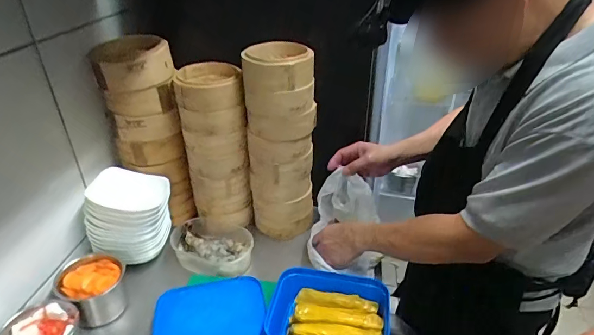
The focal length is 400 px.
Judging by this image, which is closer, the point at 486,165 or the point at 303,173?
the point at 486,165

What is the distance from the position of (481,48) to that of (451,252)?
0.49 metres

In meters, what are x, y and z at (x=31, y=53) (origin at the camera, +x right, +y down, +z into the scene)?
(-0.483, -0.208, 0.723)

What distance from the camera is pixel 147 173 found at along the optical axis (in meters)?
0.94

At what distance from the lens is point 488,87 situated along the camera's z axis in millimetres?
655

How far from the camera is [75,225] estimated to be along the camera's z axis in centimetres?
88.1

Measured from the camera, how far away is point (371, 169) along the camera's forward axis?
36.66 inches

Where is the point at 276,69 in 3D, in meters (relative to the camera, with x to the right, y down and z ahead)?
(-0.039, -0.183, 0.745)

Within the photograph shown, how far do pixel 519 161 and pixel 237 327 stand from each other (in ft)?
1.79

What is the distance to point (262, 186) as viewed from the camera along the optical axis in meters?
0.91

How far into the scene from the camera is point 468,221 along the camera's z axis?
613 millimetres

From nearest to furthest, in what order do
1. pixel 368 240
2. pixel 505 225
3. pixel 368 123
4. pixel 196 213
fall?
pixel 505 225 → pixel 368 240 → pixel 196 213 → pixel 368 123

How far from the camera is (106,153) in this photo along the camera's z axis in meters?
0.94

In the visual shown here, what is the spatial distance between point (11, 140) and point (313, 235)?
2.081ft

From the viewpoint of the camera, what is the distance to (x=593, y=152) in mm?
494

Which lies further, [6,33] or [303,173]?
[303,173]

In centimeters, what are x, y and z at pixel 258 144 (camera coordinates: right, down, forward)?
(-8.2, -4.8, 85.0)

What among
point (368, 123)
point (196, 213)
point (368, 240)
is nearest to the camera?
point (368, 240)

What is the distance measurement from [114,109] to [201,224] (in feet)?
1.11

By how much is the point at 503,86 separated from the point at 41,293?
2.806 feet

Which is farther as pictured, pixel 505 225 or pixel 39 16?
pixel 39 16

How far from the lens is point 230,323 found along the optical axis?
2.420ft

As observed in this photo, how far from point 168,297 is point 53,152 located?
380 mm
